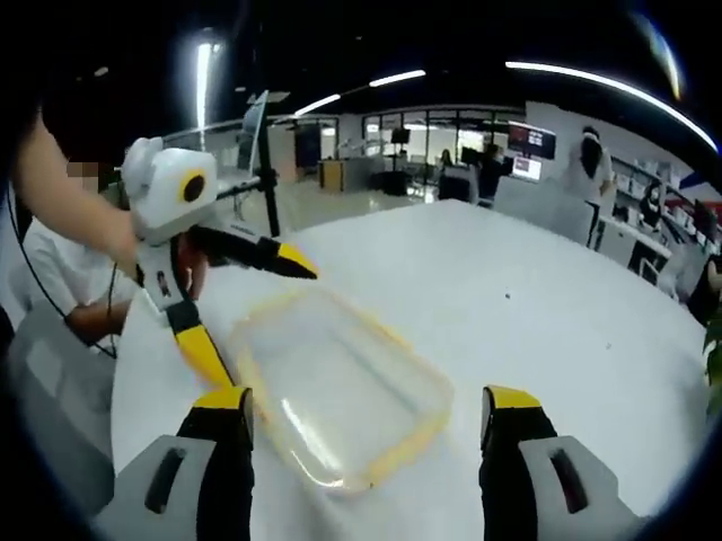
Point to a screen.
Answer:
[252, 133]

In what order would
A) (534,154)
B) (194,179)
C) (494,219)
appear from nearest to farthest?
(194,179)
(494,219)
(534,154)

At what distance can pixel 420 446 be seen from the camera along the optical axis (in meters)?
0.163

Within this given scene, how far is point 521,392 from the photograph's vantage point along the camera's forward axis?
0.085 meters

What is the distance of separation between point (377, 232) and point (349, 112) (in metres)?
5.766

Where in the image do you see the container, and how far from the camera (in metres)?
(339, 389), 0.218 metres

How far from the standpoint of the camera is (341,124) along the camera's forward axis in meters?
4.903

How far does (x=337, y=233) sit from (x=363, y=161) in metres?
4.634

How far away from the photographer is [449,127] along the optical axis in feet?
14.458

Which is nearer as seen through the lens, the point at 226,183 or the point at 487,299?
the point at 487,299

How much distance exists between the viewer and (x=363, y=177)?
15.564ft

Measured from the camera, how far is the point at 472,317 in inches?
12.13

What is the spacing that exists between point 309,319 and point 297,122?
235.51 inches

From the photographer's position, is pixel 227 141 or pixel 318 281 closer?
pixel 318 281

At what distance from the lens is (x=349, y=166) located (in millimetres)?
4530

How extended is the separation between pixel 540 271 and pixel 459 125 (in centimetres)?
548.2

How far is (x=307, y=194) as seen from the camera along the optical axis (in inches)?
188.59

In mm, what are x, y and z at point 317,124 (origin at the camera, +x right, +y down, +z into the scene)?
(-1134, -3689, 4789)

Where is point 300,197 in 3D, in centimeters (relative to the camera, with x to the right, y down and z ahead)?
(-129.0, -162.1, 449.0)
